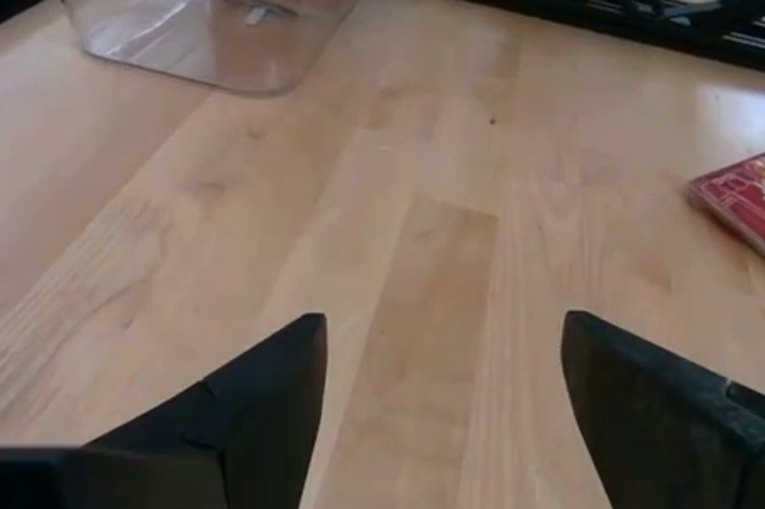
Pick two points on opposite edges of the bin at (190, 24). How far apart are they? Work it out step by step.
Actual size ≈ 19.3 cm
Opposite edges: (70, 17), (344, 17)
Size in the image = 344 − 70 = 274 px
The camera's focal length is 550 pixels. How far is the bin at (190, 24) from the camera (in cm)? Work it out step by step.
Depth = focal length × actual size / size in the image = 550 × 19.3 / 274 = 38.7 cm
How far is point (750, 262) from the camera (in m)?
0.299
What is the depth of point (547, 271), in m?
0.274
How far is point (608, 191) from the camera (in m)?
0.326
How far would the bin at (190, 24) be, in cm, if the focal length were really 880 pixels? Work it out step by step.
Depth = focal length × actual size / size in the image = 880 × 19.3 / 274 = 62.0 cm
